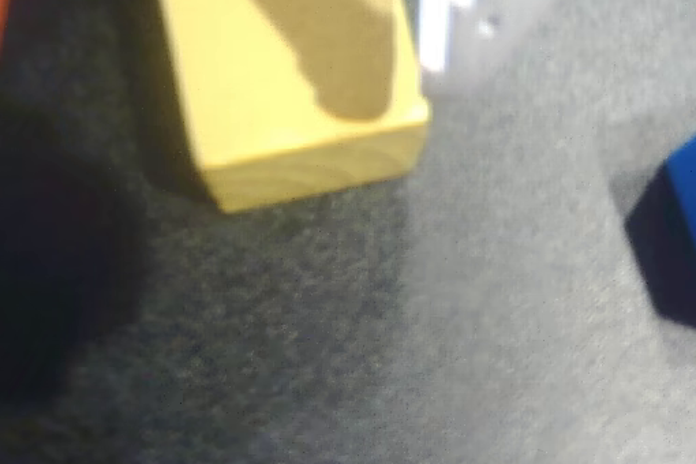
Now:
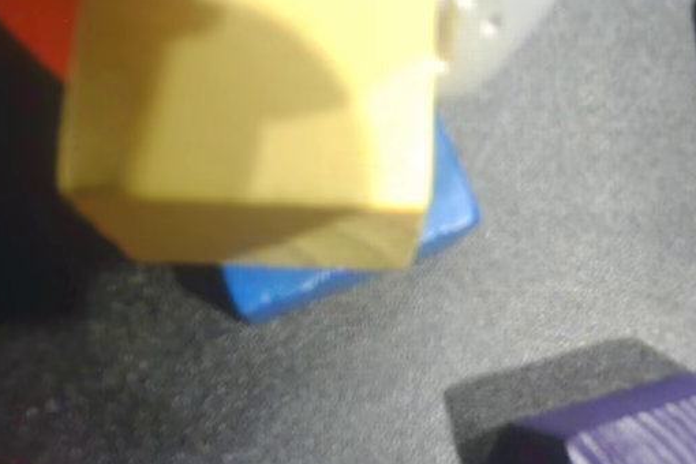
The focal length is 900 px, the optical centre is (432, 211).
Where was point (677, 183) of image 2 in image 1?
out of view
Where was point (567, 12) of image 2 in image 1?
out of view
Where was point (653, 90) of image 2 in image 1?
out of view
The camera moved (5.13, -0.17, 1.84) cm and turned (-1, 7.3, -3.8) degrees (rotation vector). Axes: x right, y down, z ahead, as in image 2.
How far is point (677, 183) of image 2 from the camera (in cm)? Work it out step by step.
Match in image 1: out of view, so can't triangulate
Estimated depth ≈ 9.8 cm
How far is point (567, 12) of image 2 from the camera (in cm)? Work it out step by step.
Match in image 1: out of view, so can't triangulate
Estimated depth ≈ 10.0 cm
